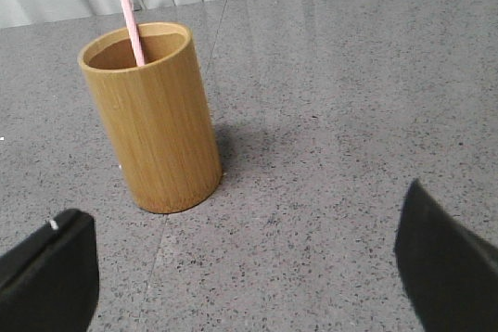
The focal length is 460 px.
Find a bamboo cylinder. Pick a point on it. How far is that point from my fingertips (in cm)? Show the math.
Where the fingertips would meet: at (246, 238), depth ~ 11.7 cm
Bamboo cylinder: at (151, 105), depth ~ 30.9 cm
Ahead = object depth - fingertip depth = 30.9 - 11.7 = 19.2 cm
Right of the fingertips ~ -5.9 cm
Down from the fingertips ~ -3.8 cm
Distance = sqrt(ahead**2 + right**2 + down**2) = sqrt(19.2**2 + (-5.9)**2 + (-3.8)**2) = 20.4 cm
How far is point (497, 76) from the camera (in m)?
0.448
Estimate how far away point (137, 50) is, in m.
0.340
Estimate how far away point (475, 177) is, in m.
0.345
